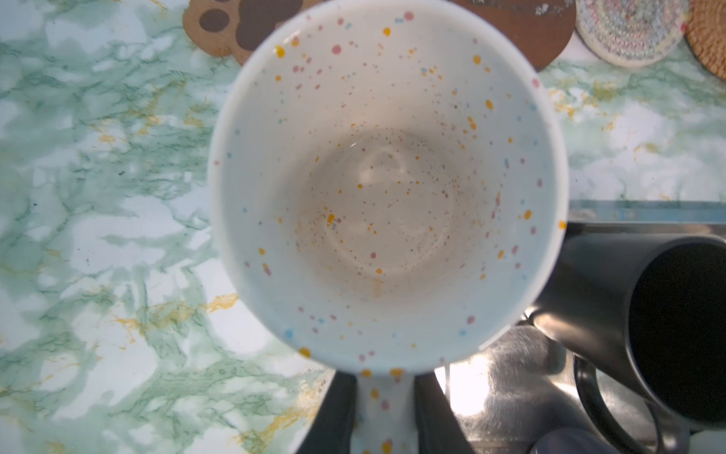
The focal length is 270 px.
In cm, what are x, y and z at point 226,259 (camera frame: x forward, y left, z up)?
(6.7, 3.1, -0.7)

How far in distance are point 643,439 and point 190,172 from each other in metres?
0.417

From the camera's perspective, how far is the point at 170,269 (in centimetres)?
23.6

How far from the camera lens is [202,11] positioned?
228 millimetres

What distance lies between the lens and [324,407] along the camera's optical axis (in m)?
0.065

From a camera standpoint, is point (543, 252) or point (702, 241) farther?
point (702, 241)

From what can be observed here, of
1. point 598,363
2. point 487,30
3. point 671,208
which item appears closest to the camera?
point 487,30

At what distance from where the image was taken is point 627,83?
0.697 feet

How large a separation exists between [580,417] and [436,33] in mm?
285

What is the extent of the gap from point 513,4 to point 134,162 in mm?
342

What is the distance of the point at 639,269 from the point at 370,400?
137 millimetres

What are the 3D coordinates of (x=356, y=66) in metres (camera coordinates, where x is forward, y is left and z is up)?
(0.083, 0.002, 0.048)

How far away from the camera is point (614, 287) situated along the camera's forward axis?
0.127 m

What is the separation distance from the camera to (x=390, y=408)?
0.226 feet

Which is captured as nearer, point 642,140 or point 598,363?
point 598,363

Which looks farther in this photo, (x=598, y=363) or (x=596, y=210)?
(x=596, y=210)

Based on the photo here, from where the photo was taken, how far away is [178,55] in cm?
23.6

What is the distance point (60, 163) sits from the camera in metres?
0.242

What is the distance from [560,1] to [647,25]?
0.081 metres

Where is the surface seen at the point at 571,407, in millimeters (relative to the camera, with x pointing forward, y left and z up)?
(216, -166, -134)

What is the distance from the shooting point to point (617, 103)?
21.3cm

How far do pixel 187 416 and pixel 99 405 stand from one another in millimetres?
68

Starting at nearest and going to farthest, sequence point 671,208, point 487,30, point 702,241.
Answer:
point 487,30 < point 702,241 < point 671,208
